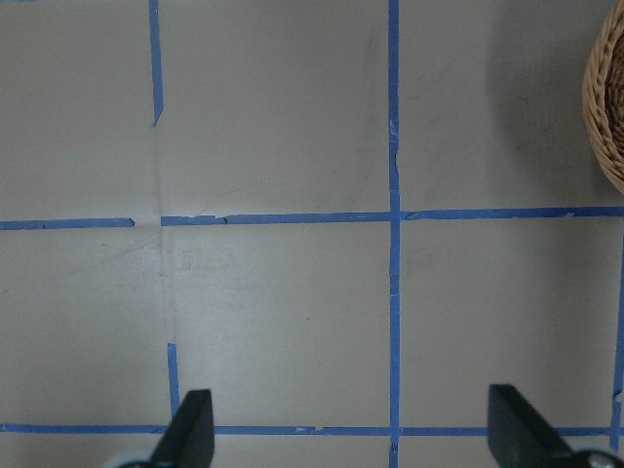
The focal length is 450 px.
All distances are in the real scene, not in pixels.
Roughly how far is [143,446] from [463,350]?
375mm

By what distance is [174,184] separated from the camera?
0.478m

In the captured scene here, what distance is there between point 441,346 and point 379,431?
0.385 feet

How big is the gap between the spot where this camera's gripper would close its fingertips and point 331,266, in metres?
0.320

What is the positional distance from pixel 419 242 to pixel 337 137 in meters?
0.137

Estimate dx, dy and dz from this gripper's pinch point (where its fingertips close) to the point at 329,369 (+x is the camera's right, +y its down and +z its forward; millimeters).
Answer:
(5, 89, 333)

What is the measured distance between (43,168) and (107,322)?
0.180 m

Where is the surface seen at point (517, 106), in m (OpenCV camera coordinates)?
(0.200, -0.126, 0.447)

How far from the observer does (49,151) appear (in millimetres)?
482

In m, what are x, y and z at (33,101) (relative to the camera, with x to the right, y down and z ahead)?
(-0.296, -0.139, 0.476)

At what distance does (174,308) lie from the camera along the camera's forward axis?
496mm

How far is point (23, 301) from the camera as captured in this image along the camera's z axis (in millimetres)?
506

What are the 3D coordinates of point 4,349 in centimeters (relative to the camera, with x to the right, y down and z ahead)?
(-35.4, 13.2, 51.5)

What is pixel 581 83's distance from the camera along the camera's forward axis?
44.1 centimetres

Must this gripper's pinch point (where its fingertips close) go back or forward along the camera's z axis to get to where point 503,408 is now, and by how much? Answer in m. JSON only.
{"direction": "back", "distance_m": 0.027}

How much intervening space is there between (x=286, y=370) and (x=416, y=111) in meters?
0.305

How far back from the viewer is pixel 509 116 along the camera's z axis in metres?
0.449

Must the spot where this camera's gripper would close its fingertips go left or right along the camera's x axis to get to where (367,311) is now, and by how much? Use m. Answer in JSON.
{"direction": "right", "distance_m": 0.045}

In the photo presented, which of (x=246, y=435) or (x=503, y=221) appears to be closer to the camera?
(x=503, y=221)

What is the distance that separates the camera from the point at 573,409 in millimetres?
483

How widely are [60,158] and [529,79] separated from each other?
48.8 centimetres

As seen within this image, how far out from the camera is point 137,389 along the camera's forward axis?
1.675ft

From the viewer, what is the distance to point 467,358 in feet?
1.584

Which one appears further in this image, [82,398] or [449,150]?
[82,398]

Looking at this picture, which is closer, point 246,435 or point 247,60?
point 247,60
